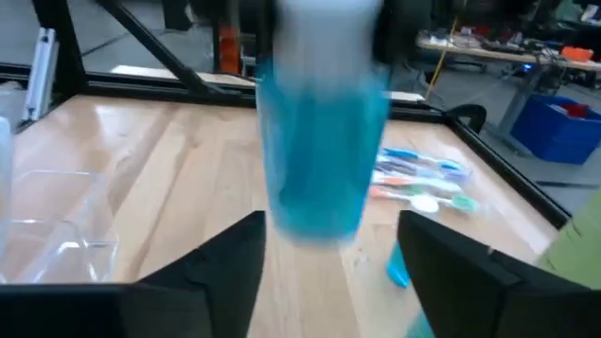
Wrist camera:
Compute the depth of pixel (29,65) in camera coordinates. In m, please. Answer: It's 0.564 m away.
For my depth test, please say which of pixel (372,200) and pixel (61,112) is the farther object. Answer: Pixel (61,112), it's more distant.
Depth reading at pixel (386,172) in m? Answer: About 0.449 m from the camera.
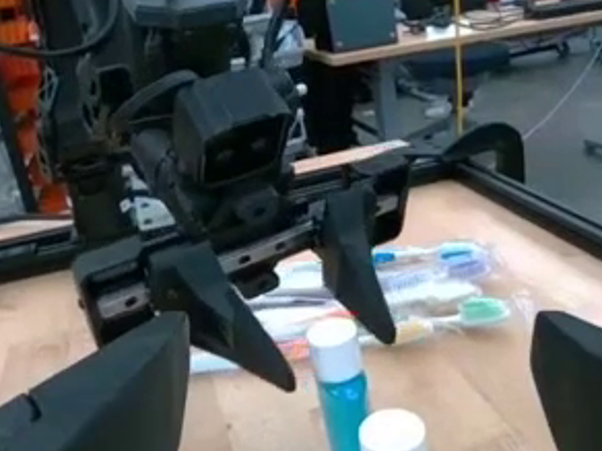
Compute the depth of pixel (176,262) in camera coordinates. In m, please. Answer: It's 0.305 m away.
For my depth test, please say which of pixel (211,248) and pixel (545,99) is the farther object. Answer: Pixel (545,99), it's more distant.
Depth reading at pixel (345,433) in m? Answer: About 0.301 m from the camera.
